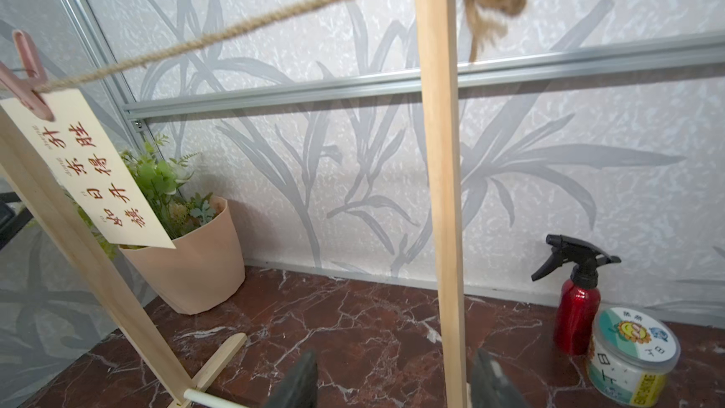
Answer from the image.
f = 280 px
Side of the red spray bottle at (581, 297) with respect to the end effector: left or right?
right

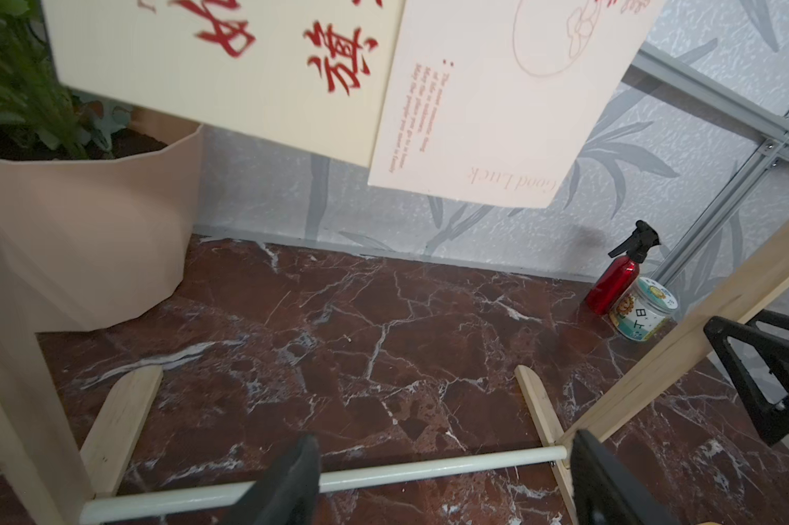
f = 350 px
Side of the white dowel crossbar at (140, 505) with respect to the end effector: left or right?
left

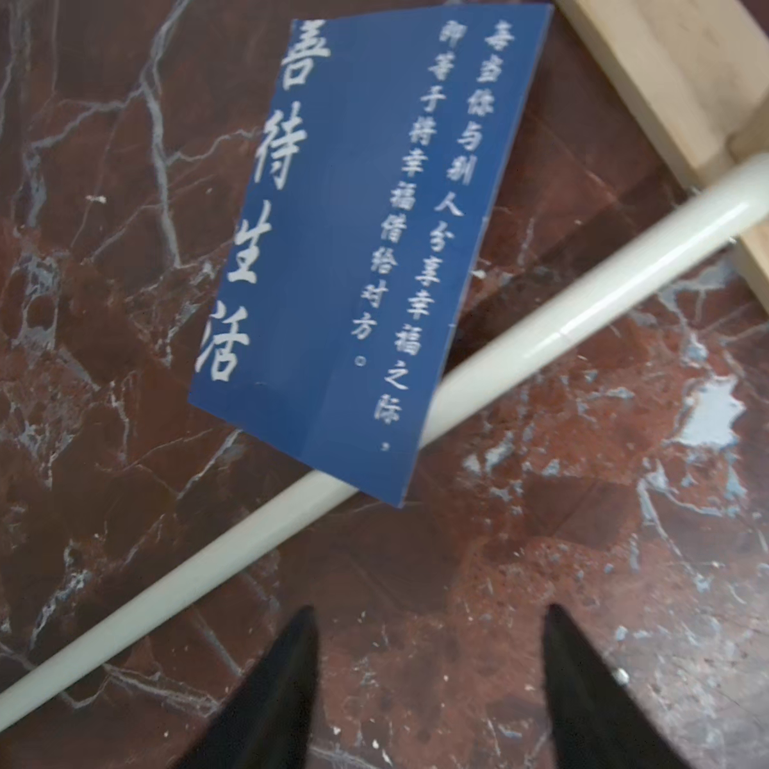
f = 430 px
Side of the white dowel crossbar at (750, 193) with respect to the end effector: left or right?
right

